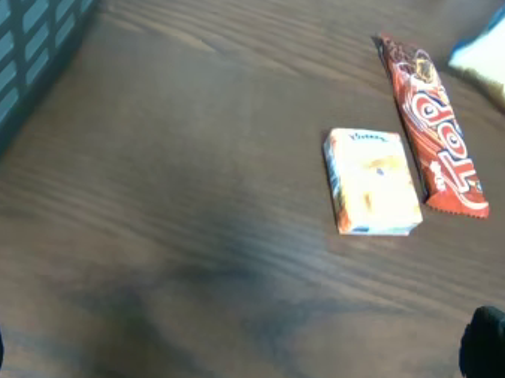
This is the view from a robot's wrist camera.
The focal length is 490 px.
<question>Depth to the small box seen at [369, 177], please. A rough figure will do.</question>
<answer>13 inches</answer>
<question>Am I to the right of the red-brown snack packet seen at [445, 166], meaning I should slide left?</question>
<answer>Nope</answer>
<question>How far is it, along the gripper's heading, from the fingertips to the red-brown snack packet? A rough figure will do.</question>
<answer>10 inches</answer>
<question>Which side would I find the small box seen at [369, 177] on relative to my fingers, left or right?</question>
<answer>Right</answer>
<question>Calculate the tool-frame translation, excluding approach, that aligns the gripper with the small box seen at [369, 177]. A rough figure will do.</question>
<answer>Right 4 inches, then down 3 inches</answer>
